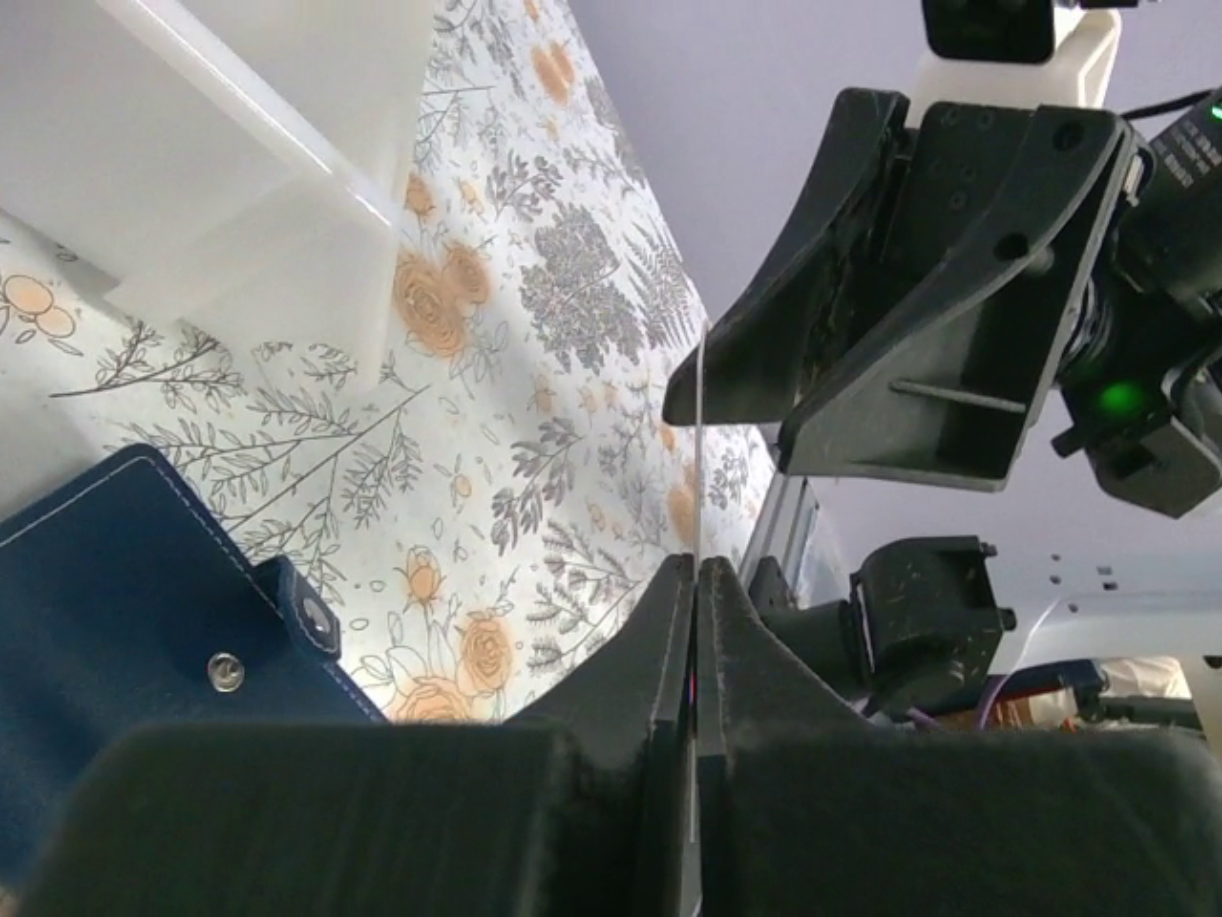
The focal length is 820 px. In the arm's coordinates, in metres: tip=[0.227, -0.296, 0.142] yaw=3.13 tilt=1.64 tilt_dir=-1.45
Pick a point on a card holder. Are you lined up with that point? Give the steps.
Card holder: at (96, 625)
Spot straight below the gripper: (195, 745)
Error right in the picture ≈ -0.039 m
Error up in the picture ≈ 0.002 m
Picture right, in the arm's axes = (cos(yaw), sin(yaw)) = (cos(3.13), sin(3.13)) = (-1.000, 0.012)
Picture up, in the arm's axes = (-sin(yaw), cos(yaw)) = (-0.012, -1.000)
Move = error right × picture right + error up × picture up = -0.039 × (-1.000, 0.012) + 0.002 × (-0.012, -1.000) = (0.039, -0.002) m
Goal = tip + move = (0.227, -0.296) + (0.039, -0.002) = (0.266, -0.298) m
Distance to move = √(0.039² + (-0.002)²) = 0.039 m
Lined up (within 0.02 m)? 0.039 ≥ 0.02, so no
